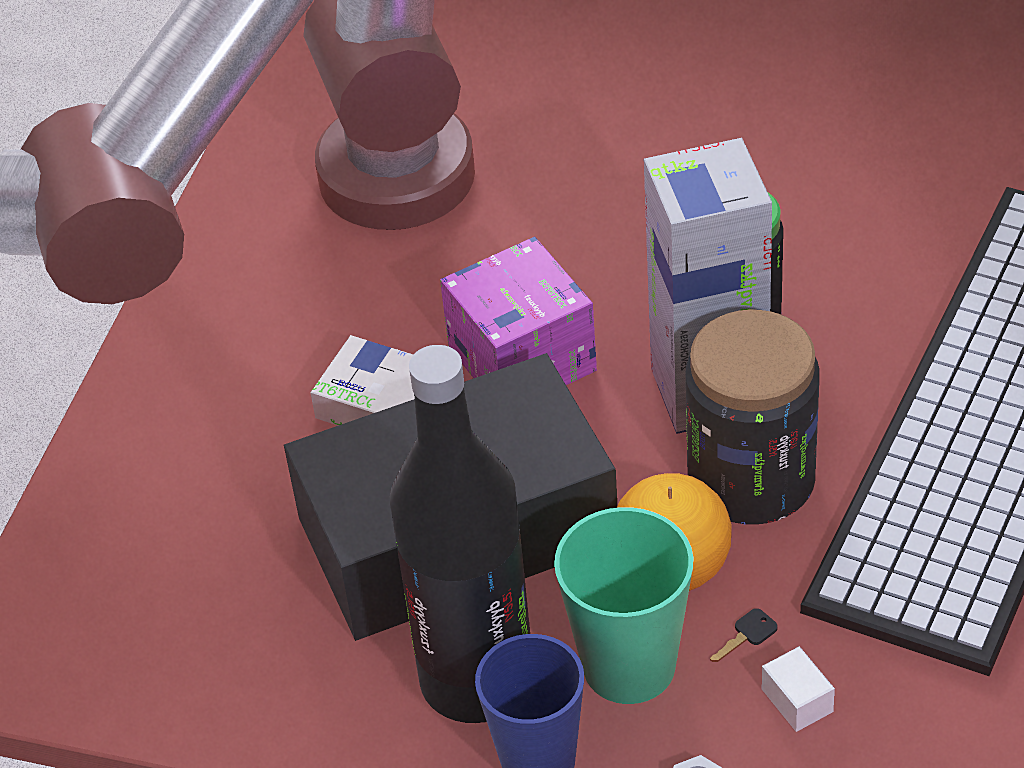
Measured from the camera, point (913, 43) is 1.97 m away.
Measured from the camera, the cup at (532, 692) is 1.51 m away.
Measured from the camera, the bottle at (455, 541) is 1.41 m away.
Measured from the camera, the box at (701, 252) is 1.57 m away.
